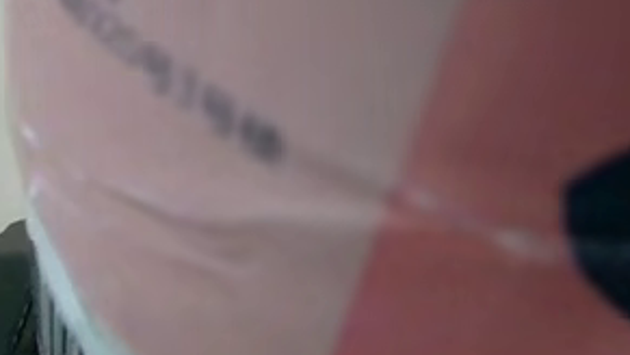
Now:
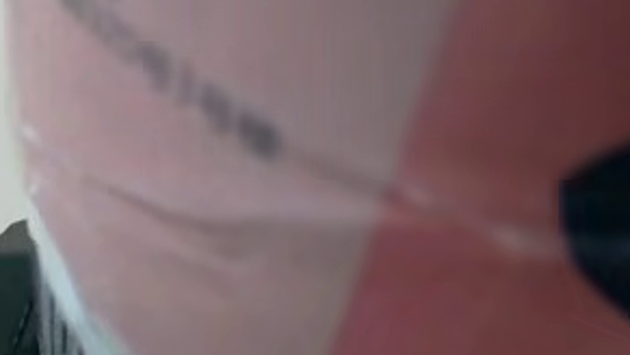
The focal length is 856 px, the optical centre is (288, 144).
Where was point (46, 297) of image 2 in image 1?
on the gripper
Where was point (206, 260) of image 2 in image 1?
moved
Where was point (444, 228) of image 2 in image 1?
moved
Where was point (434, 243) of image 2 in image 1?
moved
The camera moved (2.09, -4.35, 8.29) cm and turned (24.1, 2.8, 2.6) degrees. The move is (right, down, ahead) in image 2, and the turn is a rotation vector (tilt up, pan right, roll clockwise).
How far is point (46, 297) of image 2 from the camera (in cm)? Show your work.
In image 1: it moves with the camera, so can't triangulate
Depth by eye ≈ 6.5 cm
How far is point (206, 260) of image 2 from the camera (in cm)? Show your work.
In image 1: it moved, so can't triangulate
Depth by eye ≈ 5.6 cm
